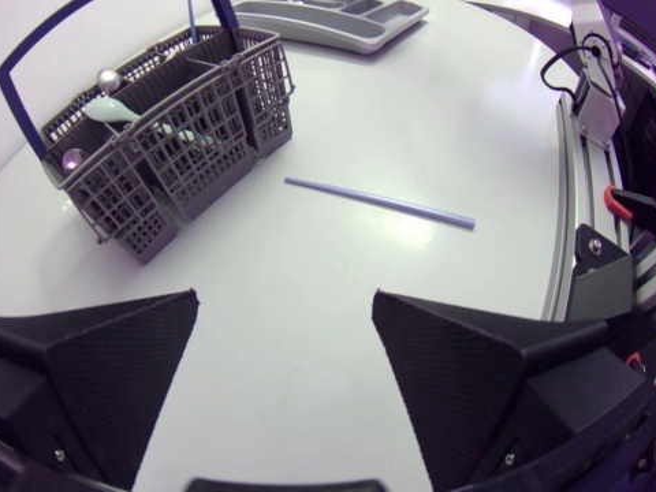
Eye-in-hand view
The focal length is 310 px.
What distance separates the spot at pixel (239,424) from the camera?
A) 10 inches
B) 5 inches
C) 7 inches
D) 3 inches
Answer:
C
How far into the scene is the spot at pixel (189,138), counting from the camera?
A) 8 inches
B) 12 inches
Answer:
A
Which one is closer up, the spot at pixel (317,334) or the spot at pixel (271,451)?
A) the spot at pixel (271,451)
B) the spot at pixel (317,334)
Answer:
A
